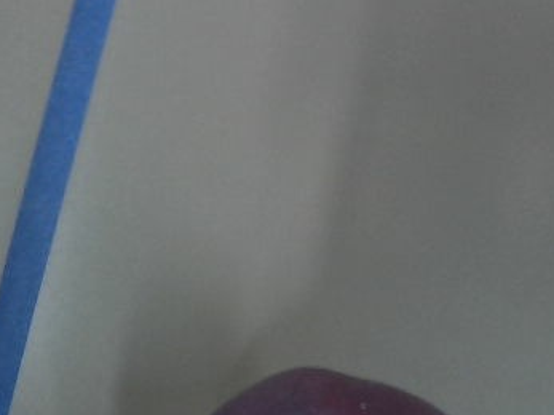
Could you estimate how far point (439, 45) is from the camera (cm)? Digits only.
21.4

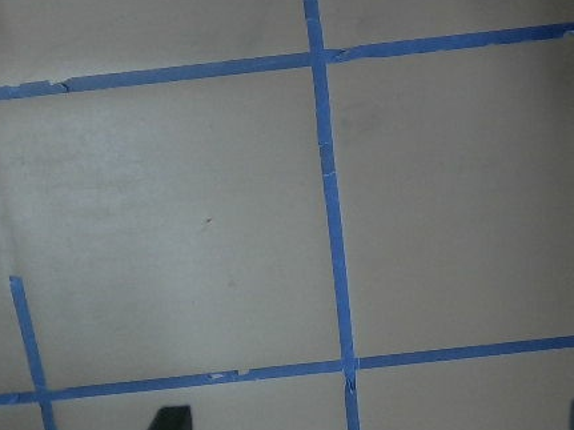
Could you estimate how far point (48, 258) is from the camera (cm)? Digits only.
48.1

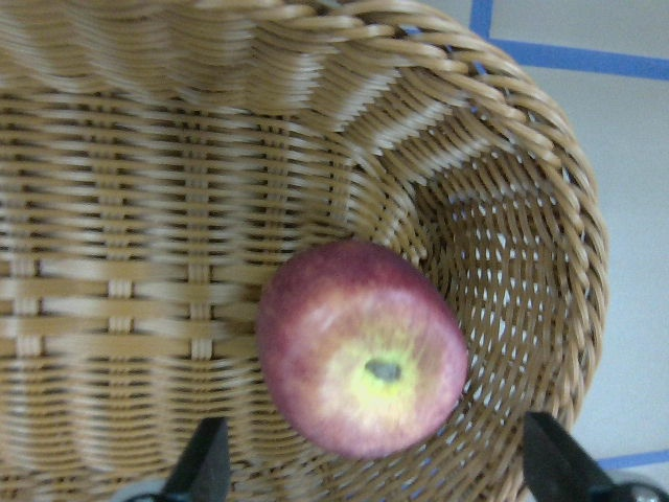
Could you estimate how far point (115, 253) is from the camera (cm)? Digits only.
19.7

